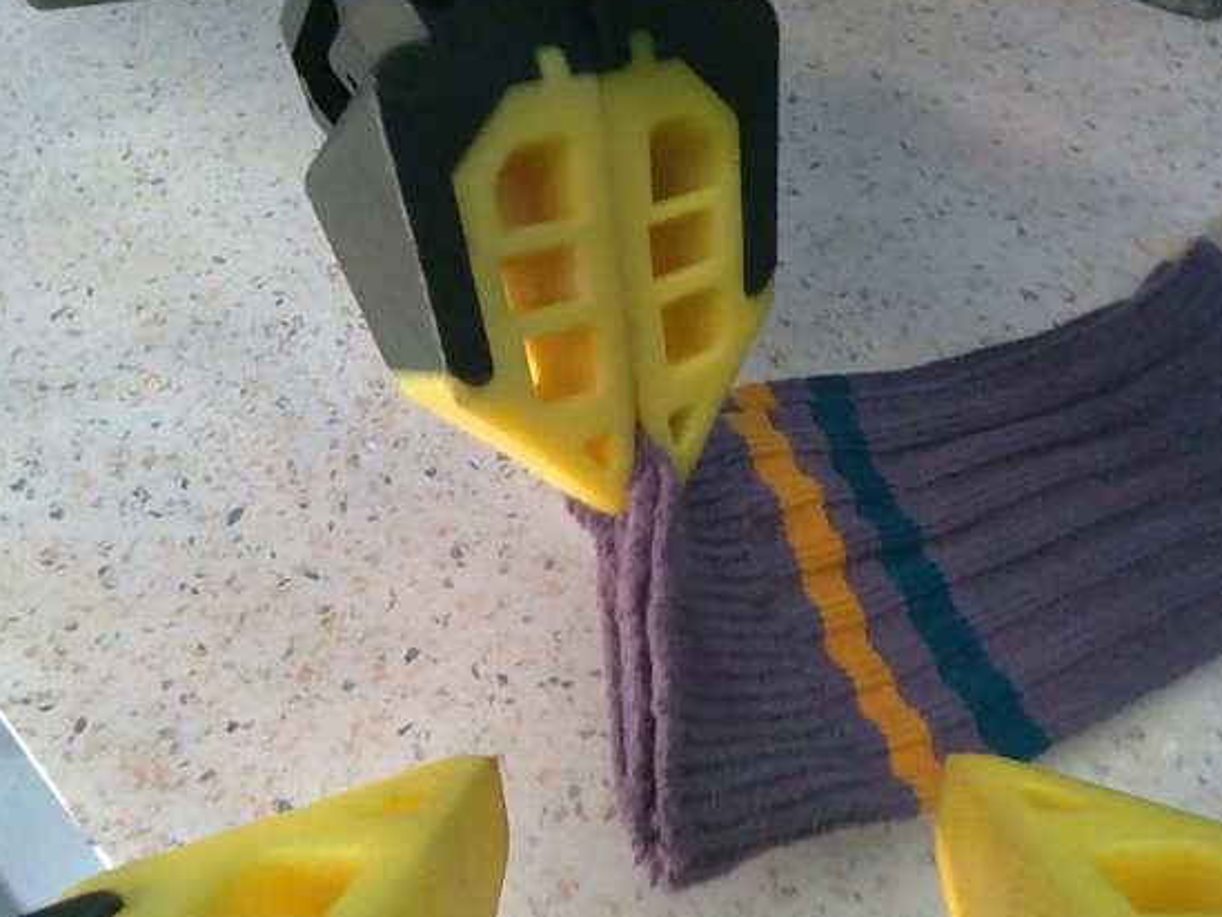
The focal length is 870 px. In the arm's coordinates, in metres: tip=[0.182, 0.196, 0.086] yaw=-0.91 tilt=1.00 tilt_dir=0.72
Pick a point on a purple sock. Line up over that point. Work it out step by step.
Purple sock: pixel (909, 568)
Going straight down, the gripper lands at: (762, 882)
Gap right in the picture: about 0.033 m
Gap up in the picture: about 0.058 m
Picture right, in the arm's axes = (cos(yaw), sin(yaw)) = (cos(-0.91), sin(-0.91)) = (0.614, -0.790)
Picture up, in the arm's axes = (-sin(yaw), cos(yaw)) = (0.790, 0.614)
Move = gap right * picture right + gap up * picture up = 0.033 * (0.614, -0.790) + 0.058 * (0.790, 0.614) = (0.066, 0.010) m
Goal = tip + move = (0.182, 0.196) + (0.066, 0.010) = (0.248, 0.206) m
Distance to move = sqrt(0.066^2 + 0.010^2) = 0.067 m
Already lined up (within 0.02 m)? 0.067 >= 0.02, so no
